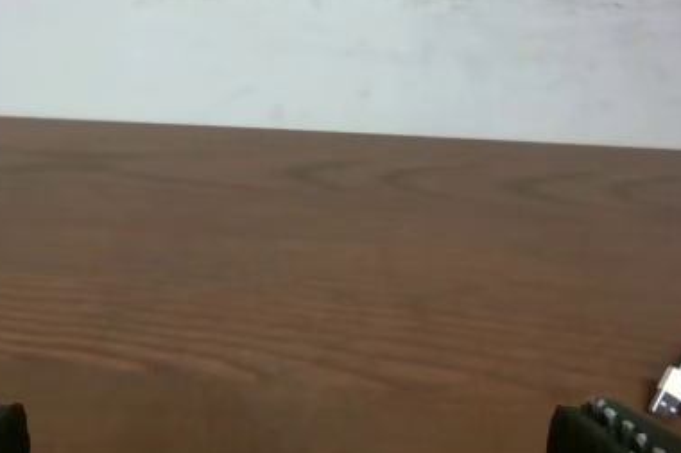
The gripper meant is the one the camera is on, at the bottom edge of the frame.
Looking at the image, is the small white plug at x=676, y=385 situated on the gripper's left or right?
right
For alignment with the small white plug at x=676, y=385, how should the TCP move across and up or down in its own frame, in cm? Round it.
right 20, down 13
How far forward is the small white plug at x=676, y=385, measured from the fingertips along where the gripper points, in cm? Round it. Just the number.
16
